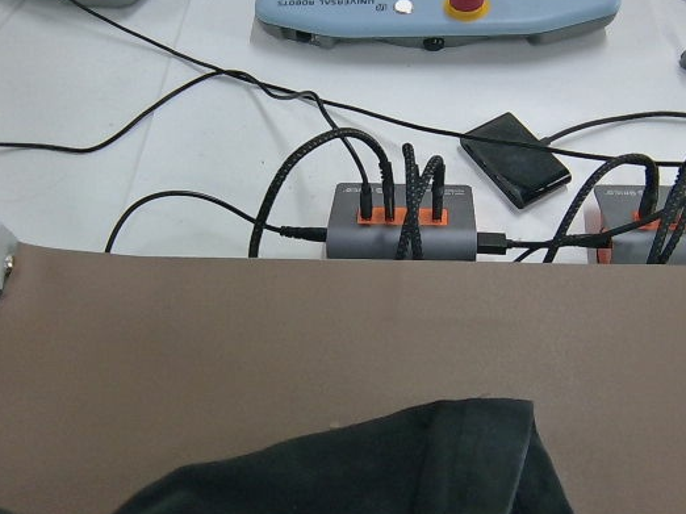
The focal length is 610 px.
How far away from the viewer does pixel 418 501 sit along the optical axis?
0.21 meters

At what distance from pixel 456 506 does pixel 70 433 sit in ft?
0.53

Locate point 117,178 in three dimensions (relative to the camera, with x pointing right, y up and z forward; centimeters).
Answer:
(-16.8, 5.9, 46.4)

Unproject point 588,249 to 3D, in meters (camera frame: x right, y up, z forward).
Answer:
(0.163, 0.005, 0.396)

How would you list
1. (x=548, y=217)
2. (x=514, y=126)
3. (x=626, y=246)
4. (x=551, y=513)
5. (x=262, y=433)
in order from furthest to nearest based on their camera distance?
(x=514, y=126) → (x=548, y=217) → (x=626, y=246) → (x=262, y=433) → (x=551, y=513)

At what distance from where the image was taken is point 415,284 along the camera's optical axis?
0.28 meters

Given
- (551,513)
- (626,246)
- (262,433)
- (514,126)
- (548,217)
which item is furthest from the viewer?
(514,126)

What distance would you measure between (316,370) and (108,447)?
89 mm

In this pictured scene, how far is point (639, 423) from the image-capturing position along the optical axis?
0.24 metres

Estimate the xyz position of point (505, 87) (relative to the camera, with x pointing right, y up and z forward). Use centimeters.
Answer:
(13.0, 13.6, 48.1)

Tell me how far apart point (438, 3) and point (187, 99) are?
21.8cm

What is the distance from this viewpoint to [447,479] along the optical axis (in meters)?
0.21

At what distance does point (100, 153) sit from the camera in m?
0.48

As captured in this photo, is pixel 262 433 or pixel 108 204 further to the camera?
pixel 108 204

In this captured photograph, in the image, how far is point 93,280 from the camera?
292 mm

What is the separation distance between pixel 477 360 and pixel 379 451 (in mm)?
60

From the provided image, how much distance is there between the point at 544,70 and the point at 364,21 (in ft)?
0.50

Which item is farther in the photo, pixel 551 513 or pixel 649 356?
pixel 649 356

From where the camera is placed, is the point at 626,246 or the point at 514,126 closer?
the point at 626,246

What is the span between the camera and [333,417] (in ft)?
0.82

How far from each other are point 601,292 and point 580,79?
0.27 m

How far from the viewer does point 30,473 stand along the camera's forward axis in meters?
0.25

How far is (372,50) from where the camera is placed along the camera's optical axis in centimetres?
51.3
